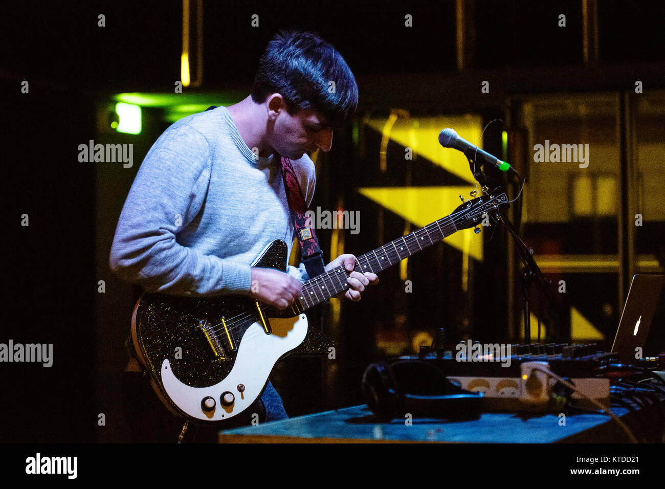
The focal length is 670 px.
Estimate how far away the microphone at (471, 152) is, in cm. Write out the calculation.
Opposite edges: (439, 134), (513, 169)
Physical span across the line of sight ~ 24.0 cm
Span in pixels = sqrt((513 - 439)**2 + (169 - 134)**2) = 82 px
Distance from the camera = focal length * physical span / span in pixels = 670 * 24.0 / 82 = 196.1 cm
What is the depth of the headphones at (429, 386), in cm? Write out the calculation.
Opposite edges: (363, 393), (482, 394)
Physical span across the line of sight ~ 29.5 cm
Span in pixels = sqrt((482 - 363)**2 + (394 - 393)**2) = 119 px
Distance from the camera = focal length * physical span / span in pixels = 670 * 29.5 / 119 = 166.1 cm
